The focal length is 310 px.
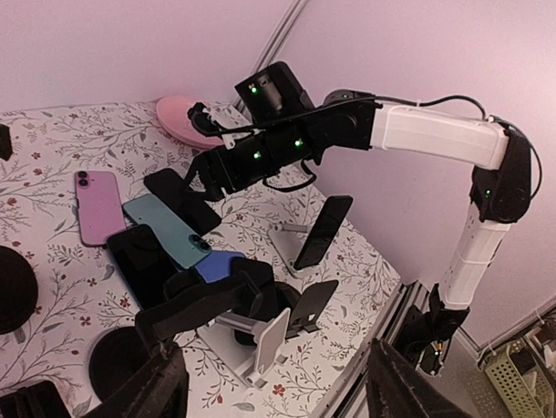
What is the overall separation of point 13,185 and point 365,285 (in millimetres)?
671

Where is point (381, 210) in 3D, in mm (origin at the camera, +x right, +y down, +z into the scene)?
(267, 4, 773)

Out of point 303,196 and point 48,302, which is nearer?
point 48,302

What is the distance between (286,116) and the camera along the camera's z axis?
0.357 meters

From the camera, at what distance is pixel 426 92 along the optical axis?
635 mm

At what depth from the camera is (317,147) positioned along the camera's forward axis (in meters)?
0.361

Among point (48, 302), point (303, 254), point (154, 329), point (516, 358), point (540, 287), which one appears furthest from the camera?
point (516, 358)

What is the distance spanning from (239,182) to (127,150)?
276 mm

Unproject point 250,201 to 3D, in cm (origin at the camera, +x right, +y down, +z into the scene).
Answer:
(-5.6, -1.6, 62.4)

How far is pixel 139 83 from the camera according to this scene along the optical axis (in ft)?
2.047

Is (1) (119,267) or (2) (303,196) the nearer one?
(1) (119,267)

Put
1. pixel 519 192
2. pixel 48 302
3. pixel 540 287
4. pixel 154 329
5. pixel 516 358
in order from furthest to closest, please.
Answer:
pixel 516 358
pixel 540 287
pixel 519 192
pixel 48 302
pixel 154 329

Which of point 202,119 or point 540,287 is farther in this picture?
point 540,287

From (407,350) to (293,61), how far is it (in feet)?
2.535

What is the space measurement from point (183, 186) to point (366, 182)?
0.505 m

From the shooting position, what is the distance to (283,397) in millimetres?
364

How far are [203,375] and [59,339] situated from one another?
0.176 meters

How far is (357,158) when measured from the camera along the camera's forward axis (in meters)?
0.777

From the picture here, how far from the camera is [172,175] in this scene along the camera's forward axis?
0.542 m

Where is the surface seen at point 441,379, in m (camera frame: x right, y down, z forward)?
(0.347, 0.363, 0.531)

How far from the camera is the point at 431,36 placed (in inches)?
23.10

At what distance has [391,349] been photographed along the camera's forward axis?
0.084 metres

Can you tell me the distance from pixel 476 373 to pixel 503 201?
1.783 ft
